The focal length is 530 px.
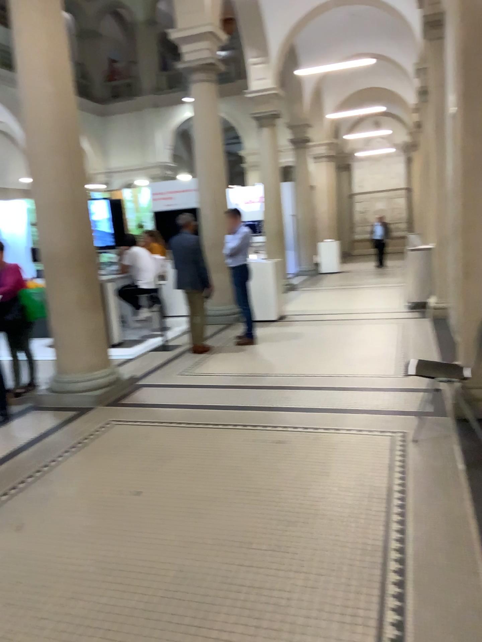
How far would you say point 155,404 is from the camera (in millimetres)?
4840

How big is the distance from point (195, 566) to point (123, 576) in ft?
1.09

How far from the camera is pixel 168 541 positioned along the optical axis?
8.70 ft

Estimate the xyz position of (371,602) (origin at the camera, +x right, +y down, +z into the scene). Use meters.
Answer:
(0.52, 1.13, 2.13)

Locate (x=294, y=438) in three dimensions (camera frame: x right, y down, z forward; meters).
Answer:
(0.37, 0.87, 3.84)

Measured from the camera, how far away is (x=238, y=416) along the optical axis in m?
4.41

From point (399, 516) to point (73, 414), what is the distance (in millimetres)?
3045

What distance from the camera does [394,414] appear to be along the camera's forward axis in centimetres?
416

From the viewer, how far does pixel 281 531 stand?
265 cm

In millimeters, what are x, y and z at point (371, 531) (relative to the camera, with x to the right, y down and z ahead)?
(631, 1036, 2588)

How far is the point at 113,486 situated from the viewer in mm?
3285

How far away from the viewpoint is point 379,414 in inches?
165

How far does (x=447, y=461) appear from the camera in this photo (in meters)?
3.25

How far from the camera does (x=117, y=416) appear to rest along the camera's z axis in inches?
179

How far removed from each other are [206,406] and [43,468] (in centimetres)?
152

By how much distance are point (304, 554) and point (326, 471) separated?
864mm

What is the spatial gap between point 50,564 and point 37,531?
1.14 ft
